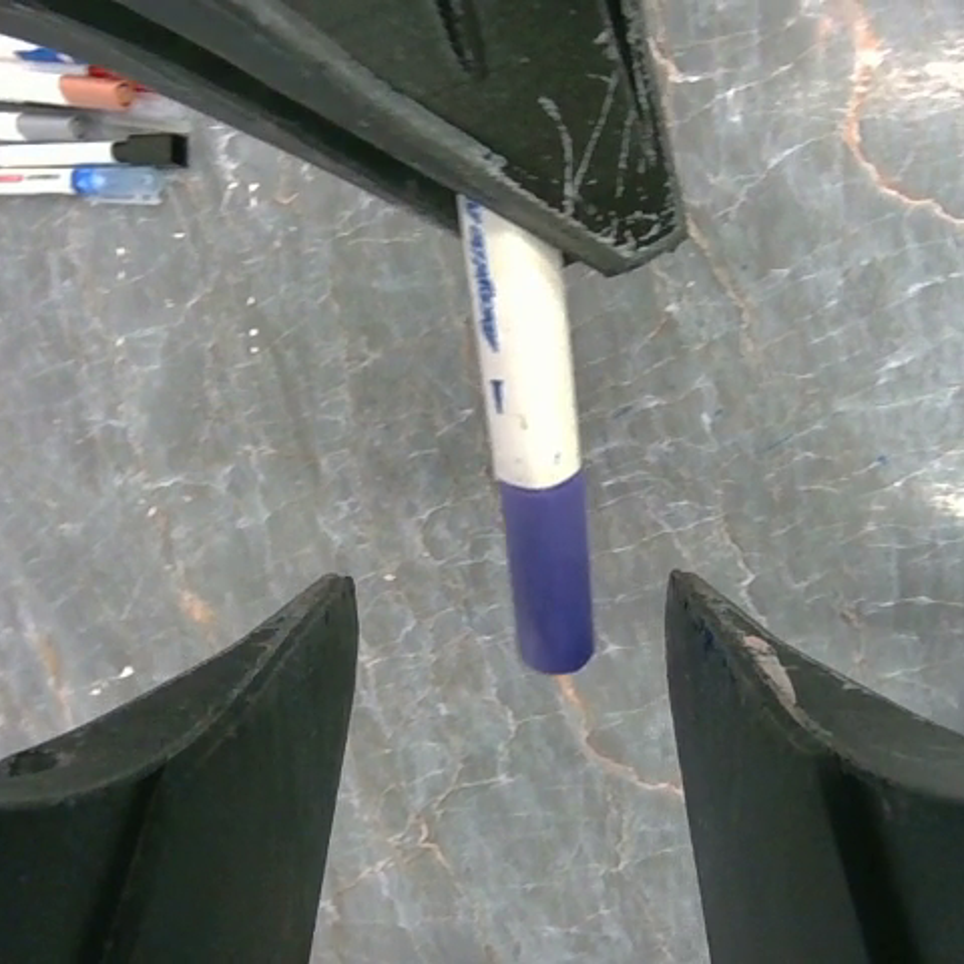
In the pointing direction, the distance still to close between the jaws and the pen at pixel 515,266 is 0.013 m.
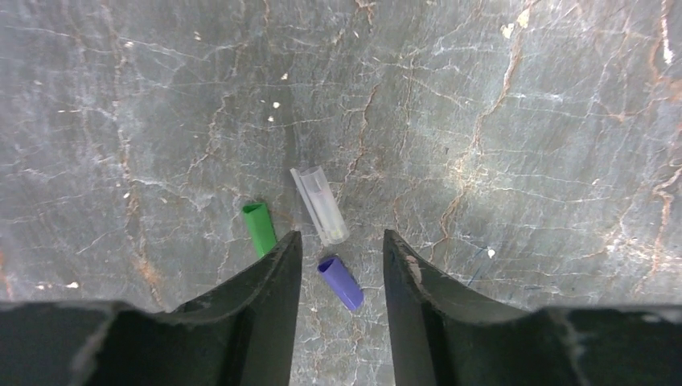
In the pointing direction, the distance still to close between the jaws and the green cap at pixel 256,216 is 0.024 m.
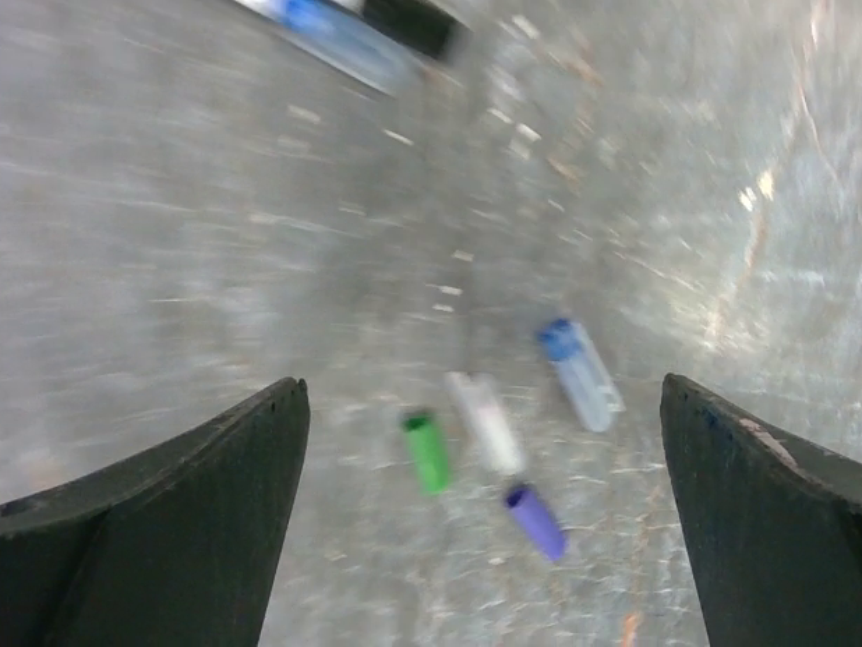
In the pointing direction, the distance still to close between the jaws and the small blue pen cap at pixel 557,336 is 0.048 m.
